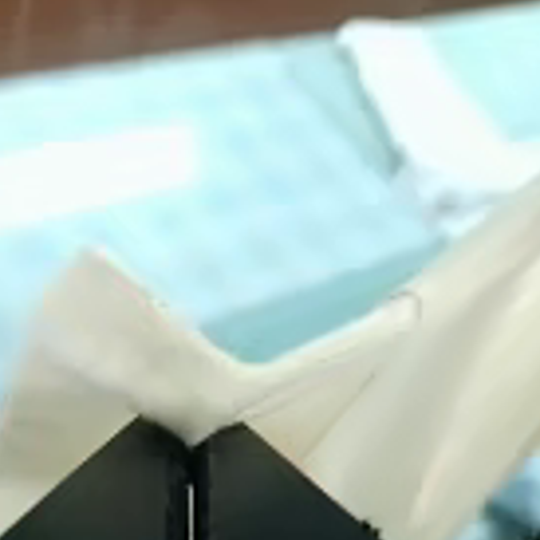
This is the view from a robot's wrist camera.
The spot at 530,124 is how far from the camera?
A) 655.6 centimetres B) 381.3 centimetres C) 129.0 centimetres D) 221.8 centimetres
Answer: C
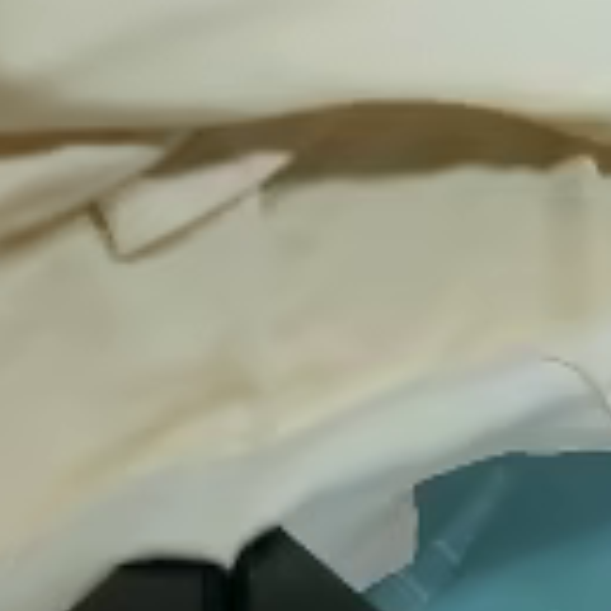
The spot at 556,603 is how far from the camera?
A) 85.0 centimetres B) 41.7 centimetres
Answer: B
